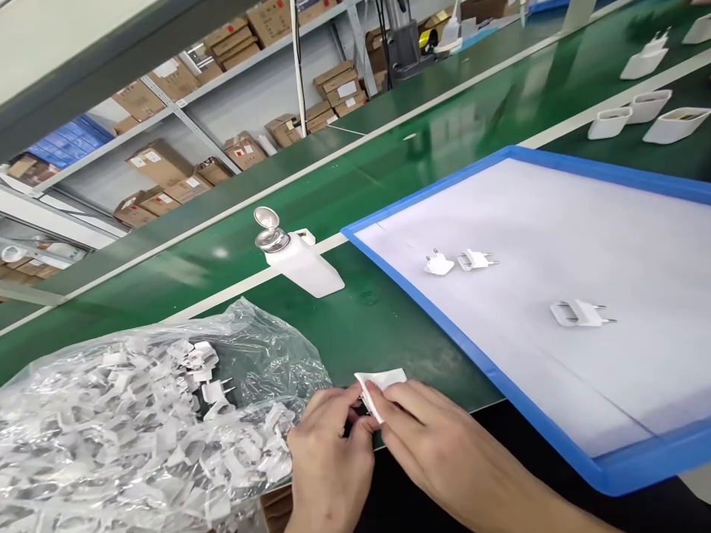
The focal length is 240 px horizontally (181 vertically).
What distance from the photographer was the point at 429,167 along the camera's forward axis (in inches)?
64.84

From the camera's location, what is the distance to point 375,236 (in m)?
0.42

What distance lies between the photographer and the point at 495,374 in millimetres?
238

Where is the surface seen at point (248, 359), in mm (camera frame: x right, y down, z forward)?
(-169, 193, 349)

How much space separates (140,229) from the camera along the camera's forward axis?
1.07 m

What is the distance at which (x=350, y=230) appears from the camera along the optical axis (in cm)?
42.9

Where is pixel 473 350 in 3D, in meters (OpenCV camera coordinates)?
(0.116, 0.111, 0.254)

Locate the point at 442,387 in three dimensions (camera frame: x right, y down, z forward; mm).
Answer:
(91, 173, 270)

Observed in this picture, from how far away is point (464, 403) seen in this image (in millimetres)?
258

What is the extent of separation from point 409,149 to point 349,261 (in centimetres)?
146.2

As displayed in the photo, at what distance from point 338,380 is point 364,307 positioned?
0.13 m

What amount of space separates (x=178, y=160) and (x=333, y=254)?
3263 millimetres

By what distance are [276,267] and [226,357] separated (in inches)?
9.39

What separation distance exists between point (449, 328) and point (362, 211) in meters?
0.42

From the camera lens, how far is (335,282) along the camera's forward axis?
37.7cm

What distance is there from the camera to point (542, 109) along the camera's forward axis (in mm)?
961

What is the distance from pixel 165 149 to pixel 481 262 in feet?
11.53

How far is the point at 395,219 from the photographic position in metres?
0.43
